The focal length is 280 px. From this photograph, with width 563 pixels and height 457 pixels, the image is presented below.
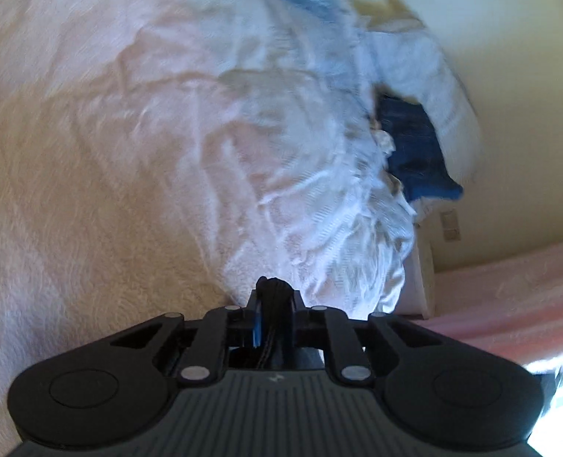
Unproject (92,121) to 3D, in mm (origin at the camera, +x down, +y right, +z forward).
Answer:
(-71, -124, 138)

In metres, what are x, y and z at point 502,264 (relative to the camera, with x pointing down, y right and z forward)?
(0.179, 1.102, 1.029)

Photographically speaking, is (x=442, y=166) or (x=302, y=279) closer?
(x=302, y=279)

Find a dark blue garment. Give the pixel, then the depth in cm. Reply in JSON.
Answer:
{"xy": [414, 147], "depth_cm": 74.3}

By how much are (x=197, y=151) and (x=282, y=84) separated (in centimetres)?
20.5

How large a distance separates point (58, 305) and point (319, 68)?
53.2 centimetres

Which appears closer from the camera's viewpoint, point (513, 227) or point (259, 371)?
point (259, 371)

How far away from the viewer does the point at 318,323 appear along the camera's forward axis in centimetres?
10.0

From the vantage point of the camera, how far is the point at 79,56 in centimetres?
12.5

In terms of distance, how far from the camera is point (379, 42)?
683 mm

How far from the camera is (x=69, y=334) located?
0.102 meters

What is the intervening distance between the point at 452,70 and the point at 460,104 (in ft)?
0.457

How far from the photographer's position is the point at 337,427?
43 mm

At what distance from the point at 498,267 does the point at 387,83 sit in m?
1.028

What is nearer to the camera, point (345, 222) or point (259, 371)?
point (259, 371)

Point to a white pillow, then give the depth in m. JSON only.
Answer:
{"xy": [429, 81], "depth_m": 0.775}

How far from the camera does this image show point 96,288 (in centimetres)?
12.3

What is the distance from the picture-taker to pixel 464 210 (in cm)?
117.2

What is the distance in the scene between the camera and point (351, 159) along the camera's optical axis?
0.444 metres
